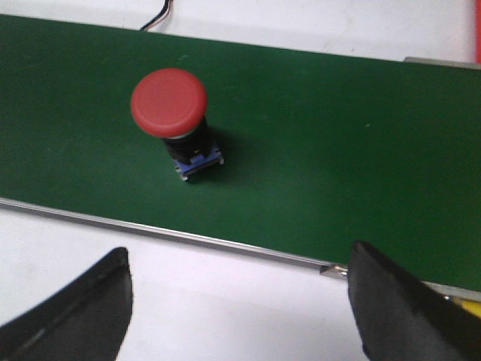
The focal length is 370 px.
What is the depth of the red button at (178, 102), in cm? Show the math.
Physical span ~ 3.7 cm
Edge pixels: (131, 102), (207, 102)
Apparent span = 207 - 131 = 76 px
Distance = focal length * physical span / apparent span = 370 * 3.7 / 76 = 18.0 cm
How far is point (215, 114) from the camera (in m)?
0.260
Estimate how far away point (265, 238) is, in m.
0.231
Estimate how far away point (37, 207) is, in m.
0.249
